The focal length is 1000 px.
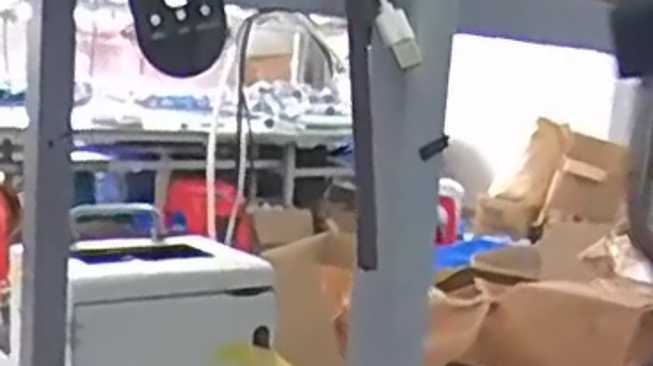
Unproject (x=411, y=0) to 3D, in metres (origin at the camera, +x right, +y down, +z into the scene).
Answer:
(0.041, -0.086, 0.482)

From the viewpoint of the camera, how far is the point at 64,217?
0.85 metres

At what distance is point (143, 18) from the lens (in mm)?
437

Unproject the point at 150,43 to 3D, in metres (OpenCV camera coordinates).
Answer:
(-0.074, -0.059, 0.442)

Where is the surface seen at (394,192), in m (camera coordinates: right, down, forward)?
(0.036, 0.005, 0.523)

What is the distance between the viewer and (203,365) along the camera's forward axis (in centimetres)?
101.5

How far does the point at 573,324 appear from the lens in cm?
141.6

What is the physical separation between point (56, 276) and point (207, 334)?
0.634ft

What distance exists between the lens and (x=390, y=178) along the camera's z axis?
0.52m

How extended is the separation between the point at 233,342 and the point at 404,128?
0.56 metres

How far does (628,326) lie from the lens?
1355 millimetres

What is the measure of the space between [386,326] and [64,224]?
403 mm

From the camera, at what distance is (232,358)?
102.3cm

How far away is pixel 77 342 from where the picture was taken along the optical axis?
0.95 metres

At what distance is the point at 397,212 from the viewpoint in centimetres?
52.3

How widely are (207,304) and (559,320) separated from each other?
632 millimetres
